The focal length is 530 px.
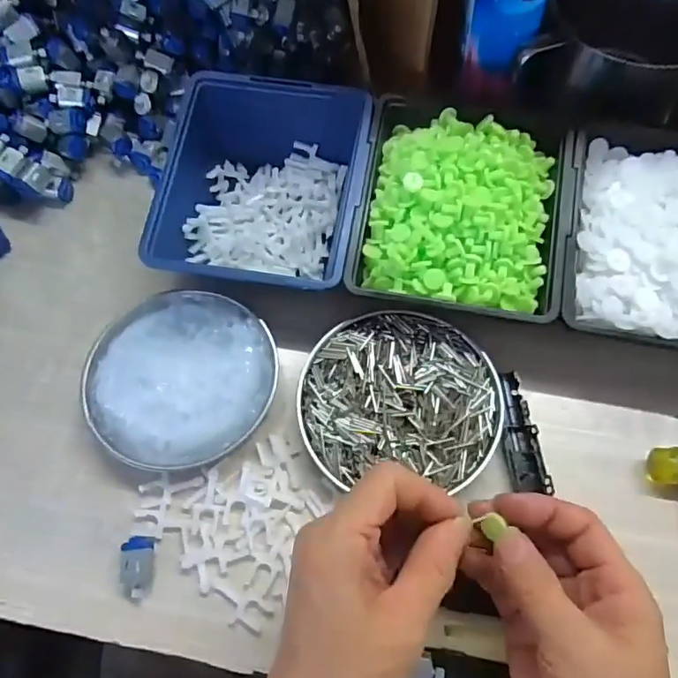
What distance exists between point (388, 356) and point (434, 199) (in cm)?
11.2

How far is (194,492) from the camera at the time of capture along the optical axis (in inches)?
13.90

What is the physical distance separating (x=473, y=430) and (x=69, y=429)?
0.918 ft

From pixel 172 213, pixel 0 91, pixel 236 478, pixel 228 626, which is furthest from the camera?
pixel 0 91

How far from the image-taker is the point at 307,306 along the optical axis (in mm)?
388

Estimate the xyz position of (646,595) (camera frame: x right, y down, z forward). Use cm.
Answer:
(14.2, 11.8, 24.5)

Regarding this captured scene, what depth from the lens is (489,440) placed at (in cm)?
34.7

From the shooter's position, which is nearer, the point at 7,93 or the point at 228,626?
the point at 228,626

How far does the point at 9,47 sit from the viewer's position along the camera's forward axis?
440 millimetres

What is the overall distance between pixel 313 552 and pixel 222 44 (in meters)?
0.468

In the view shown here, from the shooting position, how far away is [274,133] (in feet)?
1.581

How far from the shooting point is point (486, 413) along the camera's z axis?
13.94 inches

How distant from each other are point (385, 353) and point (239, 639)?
0.656 feet

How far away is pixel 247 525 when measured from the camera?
1.120ft

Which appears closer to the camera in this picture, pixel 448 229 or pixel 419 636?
pixel 419 636

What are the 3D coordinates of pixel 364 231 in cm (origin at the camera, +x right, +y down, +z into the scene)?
(1.8, -7.6, 37.6)

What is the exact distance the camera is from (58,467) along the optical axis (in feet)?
1.188

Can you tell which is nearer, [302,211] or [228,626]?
[228,626]

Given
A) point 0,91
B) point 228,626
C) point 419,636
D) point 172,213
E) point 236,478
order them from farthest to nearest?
1. point 0,91
2. point 172,213
3. point 236,478
4. point 228,626
5. point 419,636

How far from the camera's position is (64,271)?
43.4cm

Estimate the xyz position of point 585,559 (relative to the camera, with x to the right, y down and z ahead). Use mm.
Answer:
(121, 108, 260)

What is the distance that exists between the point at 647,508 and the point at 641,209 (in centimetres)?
19.9

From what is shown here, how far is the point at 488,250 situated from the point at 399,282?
0.210 ft
